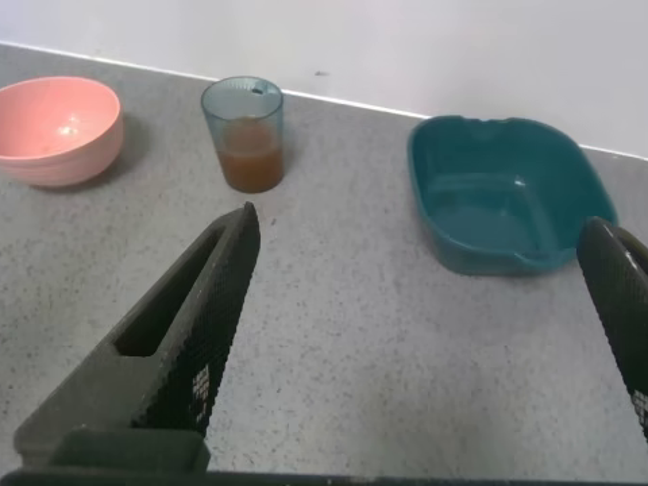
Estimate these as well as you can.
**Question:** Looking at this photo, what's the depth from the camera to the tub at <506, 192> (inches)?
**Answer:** ~22.1 inches

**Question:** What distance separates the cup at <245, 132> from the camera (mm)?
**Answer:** ~448 millimetres

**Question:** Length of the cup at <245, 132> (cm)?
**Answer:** ~12.7 centimetres

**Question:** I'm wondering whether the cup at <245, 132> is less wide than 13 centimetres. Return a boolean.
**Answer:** true

